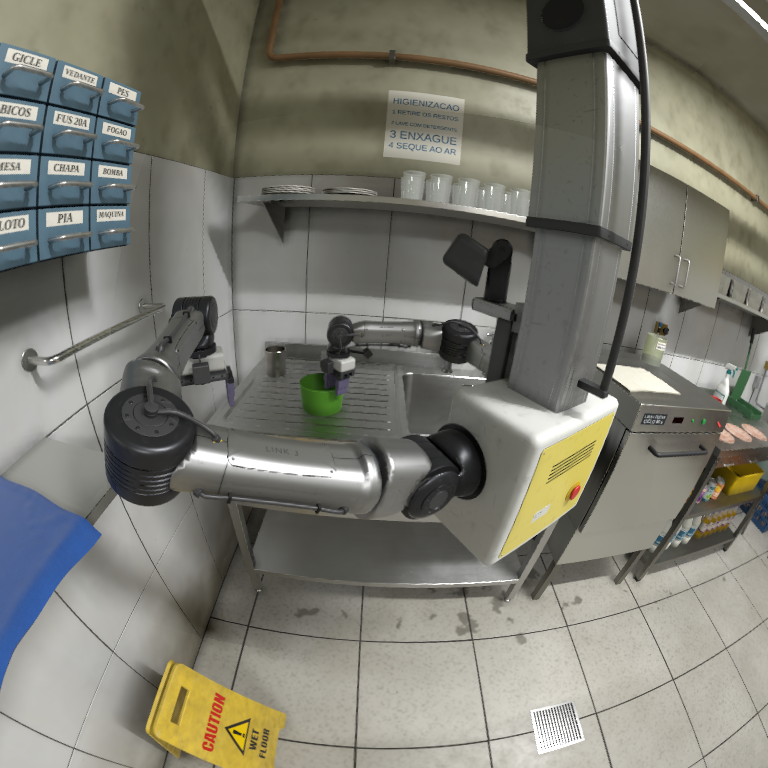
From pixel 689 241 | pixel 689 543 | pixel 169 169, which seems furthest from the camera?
pixel 689 543

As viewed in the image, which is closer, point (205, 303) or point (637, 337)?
point (205, 303)

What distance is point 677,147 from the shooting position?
1012mm

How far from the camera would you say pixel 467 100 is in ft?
3.412

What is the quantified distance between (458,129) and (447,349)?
0.925 m

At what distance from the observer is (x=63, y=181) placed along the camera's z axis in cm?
26.1

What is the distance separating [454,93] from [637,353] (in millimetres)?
1488

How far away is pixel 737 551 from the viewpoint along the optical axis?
52.87 inches

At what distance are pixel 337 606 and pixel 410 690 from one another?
49.3 centimetres

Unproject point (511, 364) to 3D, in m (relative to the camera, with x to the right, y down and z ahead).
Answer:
(0.228, -0.035, 0.598)

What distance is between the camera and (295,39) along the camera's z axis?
90.8 cm

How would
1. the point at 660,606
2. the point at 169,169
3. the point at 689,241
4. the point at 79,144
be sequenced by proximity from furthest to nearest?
the point at 660,606 → the point at 689,241 → the point at 169,169 → the point at 79,144

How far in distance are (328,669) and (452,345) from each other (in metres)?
1.263

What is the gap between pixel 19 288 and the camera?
0.353 meters

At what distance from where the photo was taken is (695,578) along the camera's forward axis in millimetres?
1261

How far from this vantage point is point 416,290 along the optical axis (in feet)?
4.486

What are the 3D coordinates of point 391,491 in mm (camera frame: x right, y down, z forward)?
(9, 135, 425)

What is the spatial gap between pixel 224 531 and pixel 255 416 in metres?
0.764

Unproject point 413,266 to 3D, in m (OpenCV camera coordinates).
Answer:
(0.117, -0.464, 1.327)

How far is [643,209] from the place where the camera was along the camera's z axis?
1.125 feet

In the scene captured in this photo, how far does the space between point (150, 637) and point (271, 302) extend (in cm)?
133.1

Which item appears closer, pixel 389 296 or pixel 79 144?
pixel 79 144

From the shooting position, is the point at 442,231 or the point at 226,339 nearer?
the point at 442,231
